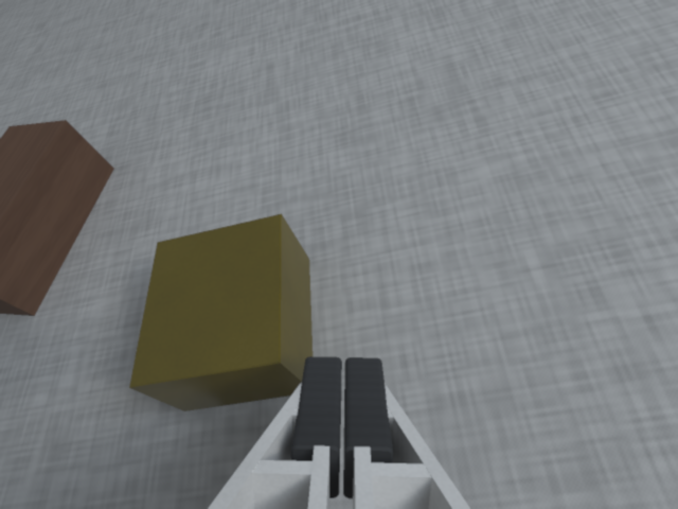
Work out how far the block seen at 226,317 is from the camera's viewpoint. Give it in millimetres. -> About 144mm from the camera.
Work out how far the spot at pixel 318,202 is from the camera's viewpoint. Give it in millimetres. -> About 204mm from the camera.
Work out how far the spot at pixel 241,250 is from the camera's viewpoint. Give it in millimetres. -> About 157mm from the camera.
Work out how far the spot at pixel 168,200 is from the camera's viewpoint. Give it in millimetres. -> About 232mm from the camera.
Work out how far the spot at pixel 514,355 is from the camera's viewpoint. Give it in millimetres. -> About 146mm from the camera.
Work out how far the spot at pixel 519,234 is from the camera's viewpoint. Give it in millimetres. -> About 169mm from the camera.
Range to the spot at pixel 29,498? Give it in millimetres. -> It's 166mm away.
